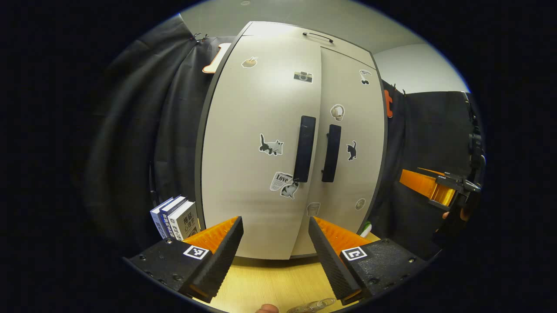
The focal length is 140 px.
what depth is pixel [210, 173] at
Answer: 26.9 centimeters
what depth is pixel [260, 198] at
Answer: 28.3 centimeters
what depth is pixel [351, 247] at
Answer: 7.4 centimeters
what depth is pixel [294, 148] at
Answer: 27.6 centimeters
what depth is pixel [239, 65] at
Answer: 24.6 centimeters
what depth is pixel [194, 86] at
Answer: 54.1 centimeters
